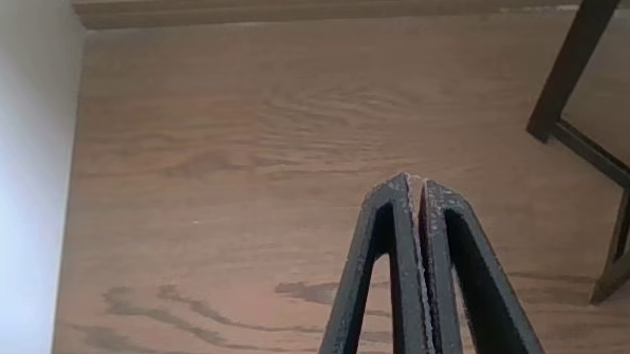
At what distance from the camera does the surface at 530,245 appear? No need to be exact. 80 centimeters
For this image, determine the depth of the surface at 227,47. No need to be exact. 94 centimeters
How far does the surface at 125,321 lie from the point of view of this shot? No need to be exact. 81 centimeters
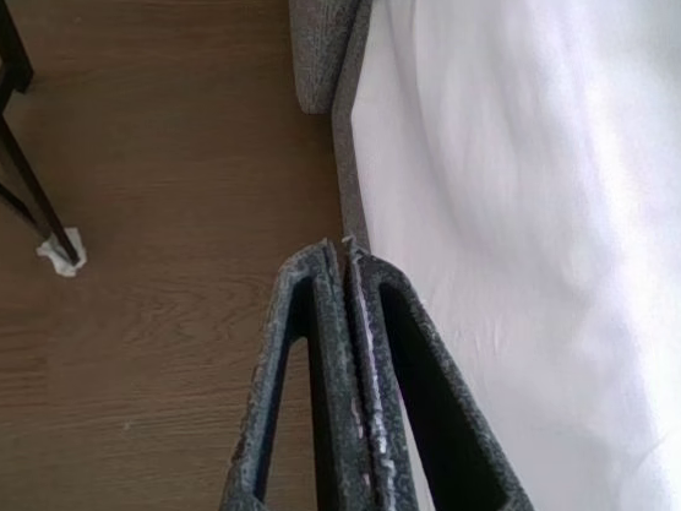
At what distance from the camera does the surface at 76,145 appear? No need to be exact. 80 centimeters
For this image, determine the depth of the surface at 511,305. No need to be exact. 24 centimeters
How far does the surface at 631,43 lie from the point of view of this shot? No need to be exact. 21 centimeters
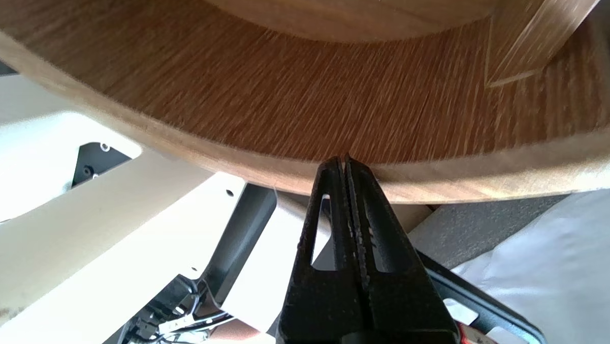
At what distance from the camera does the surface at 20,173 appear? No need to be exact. 25 centimeters
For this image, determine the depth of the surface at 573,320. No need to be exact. 32 centimeters
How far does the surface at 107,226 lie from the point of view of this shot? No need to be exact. 17 centimeters
